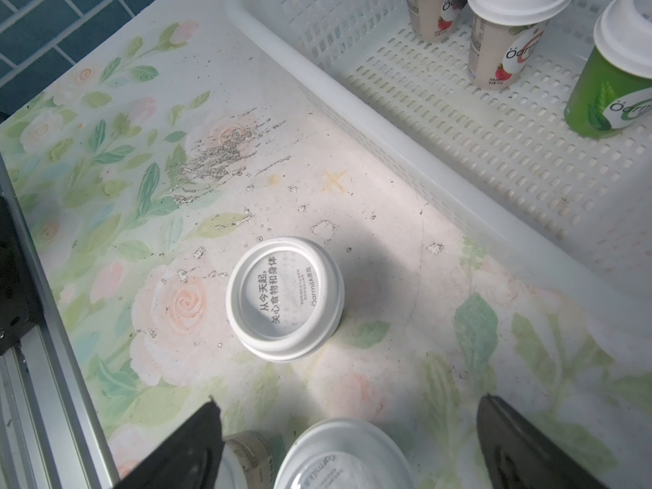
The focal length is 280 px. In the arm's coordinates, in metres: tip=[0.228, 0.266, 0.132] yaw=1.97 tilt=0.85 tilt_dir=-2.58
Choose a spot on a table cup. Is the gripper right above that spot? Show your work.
Table cup: pixel (343, 459)
Where the gripper would land: (373, 387)
Error right in the picture: about -0.009 m
Error up in the picture: about -0.026 m
Picture right, in the arm's axes = (cos(yaw), sin(yaw)) = (cos(1.97), sin(1.97)) = (-0.389, 0.921)
Picture up, in the arm's axes = (-sin(yaw), cos(yaw)) = (-0.921, -0.389)
Move = error right * picture right + error up * picture up = -0.009 * (-0.389, 0.921) + (-0.026) * (-0.921, -0.389) = (0.027, 0.002) m
Target = tip + move = (0.228, 0.266) + (0.027, 0.002) = (0.255, 0.268) m
Distance to move = sqrt(0.027^2 + 0.002^2) = 0.027 m
Lined up (within 0.02 m)? 0.027 >= 0.02, so no
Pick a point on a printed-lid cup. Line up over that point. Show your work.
Printed-lid cup: pixel (286, 298)
Where the gripper would land: (373, 387)
Error right in the picture: about -0.045 m
Error up in the picture: about 0.048 m
Picture right, in the arm's axes = (cos(yaw), sin(yaw)) = (cos(1.97), sin(1.97)) = (-0.389, 0.921)
Picture up, in the arm's axes = (-sin(yaw), cos(yaw)) = (-0.921, -0.389)
Move = error right * picture right + error up * picture up = -0.045 * (-0.389, 0.921) + 0.048 * (-0.921, -0.389) = (-0.027, -0.060) m
Target = tip + move = (0.228, 0.266) + (-0.027, -0.060) = (0.201, 0.206) m
Distance to move = sqrt((-0.027)^2 + (-0.060)^2) = 0.066 m
Lined up to begin with (within 0.02 m)? 0.066 >= 0.02, so no
